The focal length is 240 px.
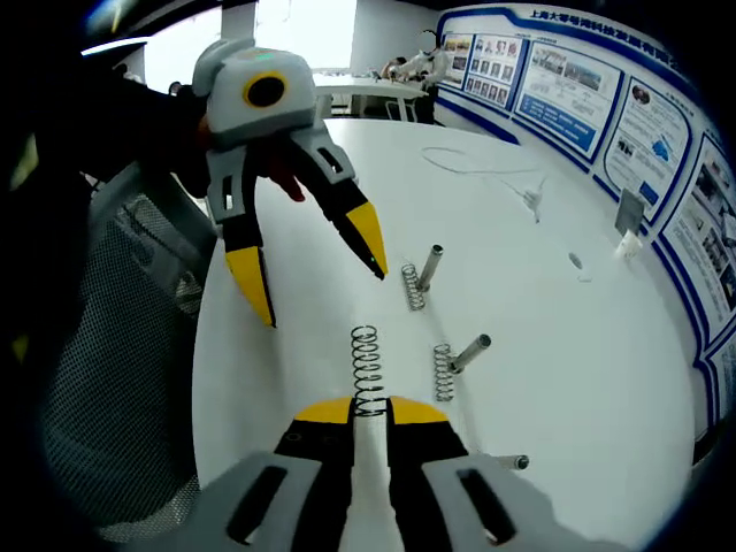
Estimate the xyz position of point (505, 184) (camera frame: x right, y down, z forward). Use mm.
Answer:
(317, -238, 481)

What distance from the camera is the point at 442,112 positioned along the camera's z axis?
317.5cm

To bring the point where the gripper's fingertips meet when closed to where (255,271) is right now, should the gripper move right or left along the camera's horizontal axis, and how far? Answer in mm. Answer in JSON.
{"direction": "left", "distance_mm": 69}

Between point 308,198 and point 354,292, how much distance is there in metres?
0.188

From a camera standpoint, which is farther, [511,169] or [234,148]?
[511,169]

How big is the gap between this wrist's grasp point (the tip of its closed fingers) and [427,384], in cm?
8.7

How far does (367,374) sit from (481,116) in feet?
11.395

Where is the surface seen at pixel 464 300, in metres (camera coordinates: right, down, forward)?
(0.102, 0.018, 0.256)

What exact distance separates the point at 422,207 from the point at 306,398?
309 mm

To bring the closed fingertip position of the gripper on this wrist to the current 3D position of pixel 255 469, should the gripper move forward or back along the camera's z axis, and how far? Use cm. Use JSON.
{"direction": "back", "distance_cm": 8.1}

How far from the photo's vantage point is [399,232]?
1.028ft

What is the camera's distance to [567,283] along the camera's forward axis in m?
0.300

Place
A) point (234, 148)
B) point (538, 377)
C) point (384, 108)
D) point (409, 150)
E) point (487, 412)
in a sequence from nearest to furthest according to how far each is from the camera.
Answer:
point (234, 148) → point (487, 412) → point (538, 377) → point (409, 150) → point (384, 108)

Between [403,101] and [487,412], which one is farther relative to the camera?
[403,101]

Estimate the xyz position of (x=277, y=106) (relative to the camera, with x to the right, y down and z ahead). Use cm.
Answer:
(-5.9, -11.2, 11.4)

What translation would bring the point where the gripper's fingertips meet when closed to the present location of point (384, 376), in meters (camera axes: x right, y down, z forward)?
(0.007, 0.017, 0.072)

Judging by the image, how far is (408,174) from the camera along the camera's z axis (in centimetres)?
42.6

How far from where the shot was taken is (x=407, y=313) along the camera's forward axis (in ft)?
0.786

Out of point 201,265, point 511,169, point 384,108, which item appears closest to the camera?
point 201,265

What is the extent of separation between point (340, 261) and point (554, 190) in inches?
28.15

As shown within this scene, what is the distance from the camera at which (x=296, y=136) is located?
0.144 metres

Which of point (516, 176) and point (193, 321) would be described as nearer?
point (193, 321)

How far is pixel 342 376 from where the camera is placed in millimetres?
194

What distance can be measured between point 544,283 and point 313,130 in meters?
0.346

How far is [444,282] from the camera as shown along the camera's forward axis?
269 millimetres

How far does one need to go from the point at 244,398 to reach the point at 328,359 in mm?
84

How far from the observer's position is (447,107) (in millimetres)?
2992
